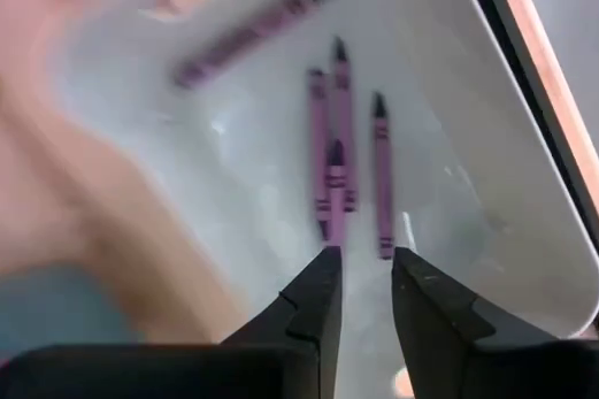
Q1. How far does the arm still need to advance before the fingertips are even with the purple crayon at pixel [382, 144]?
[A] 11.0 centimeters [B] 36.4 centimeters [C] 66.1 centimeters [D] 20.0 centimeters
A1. A

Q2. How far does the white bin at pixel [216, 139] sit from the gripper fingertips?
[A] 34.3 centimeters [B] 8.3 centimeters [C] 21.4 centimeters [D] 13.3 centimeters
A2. D

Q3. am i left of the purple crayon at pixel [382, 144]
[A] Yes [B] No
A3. A

